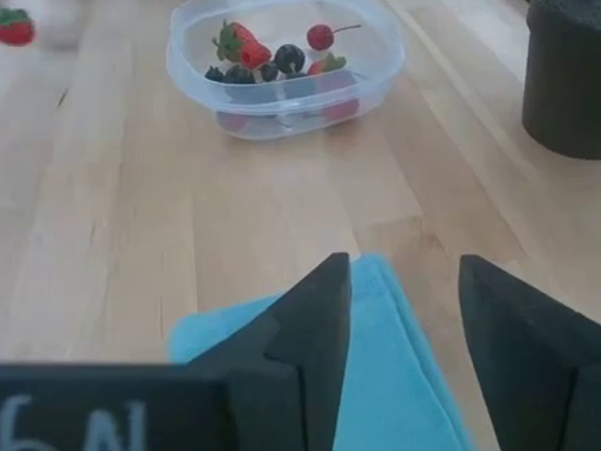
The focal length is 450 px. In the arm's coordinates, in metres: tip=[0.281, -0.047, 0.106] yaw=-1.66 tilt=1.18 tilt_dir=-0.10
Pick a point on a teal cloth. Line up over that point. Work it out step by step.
Teal cloth: pixel (400, 424)
Going straight down, the gripper lands at: (388, 434)
Offset right in the image ≈ 0.005 m
Offset up in the image ≈ 0.003 m
Image right, in the arm's axes = (cos(yaw), sin(yaw)) = (cos(-1.66), sin(-1.66)) = (-0.089, -0.996)
Image up, in the arm's axes = (-sin(yaw), cos(yaw)) = (0.996, -0.089)
Move = offset right * image right + offset up * image up = 0.005 * (-0.089, -0.996) + 0.003 * (0.996, -0.089) = (0.003, -0.005) m
Goal = tip + move = (0.281, -0.047) + (0.003, -0.005) = (0.284, -0.052) m
Distance to move = sqrt(0.003^2 + (-0.005)^2) = 0.006 m
Already lined up (within 0.02 m)? 0.006 < 0.02, so yes
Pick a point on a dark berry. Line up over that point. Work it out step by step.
Dark berry: pixel (290, 54)
Going straight down, the gripper lands at: (388, 434)
Offset right in the image ≈ -0.070 m
Offset up in the image ≈ 0.287 m
Image right, in the arm's axes = (cos(yaw), sin(yaw)) = (cos(-1.66), sin(-1.66)) = (-0.089, -0.996)
Image up, in the arm's axes = (-sin(yaw), cos(yaw)) = (0.996, -0.089)
Move = offset right * image right + offset up * image up = -0.070 * (-0.089, -0.996) + 0.287 * (0.996, -0.089) = (0.292, 0.044) m
Goal = tip + move = (0.281, -0.047) + (0.292, 0.044) = (0.573, -0.003) m
Distance to move = sqrt(0.292^2 + 0.044^2) = 0.295 m
Already lined up (within 0.02 m)? 0.295 >= 0.02, so no
